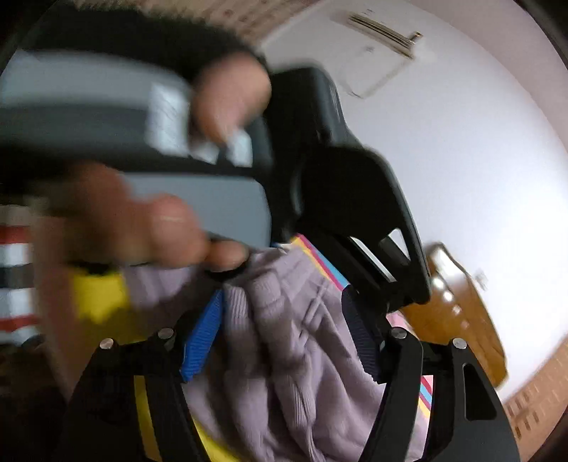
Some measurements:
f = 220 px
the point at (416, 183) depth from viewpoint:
1.45 metres.
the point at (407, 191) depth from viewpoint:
1.48 metres.
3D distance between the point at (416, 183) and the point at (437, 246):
0.50 metres.
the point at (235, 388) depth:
0.10 metres.
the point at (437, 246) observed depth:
1.35 metres.
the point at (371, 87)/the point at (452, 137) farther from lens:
The point at (371, 87).
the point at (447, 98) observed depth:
1.24 metres.
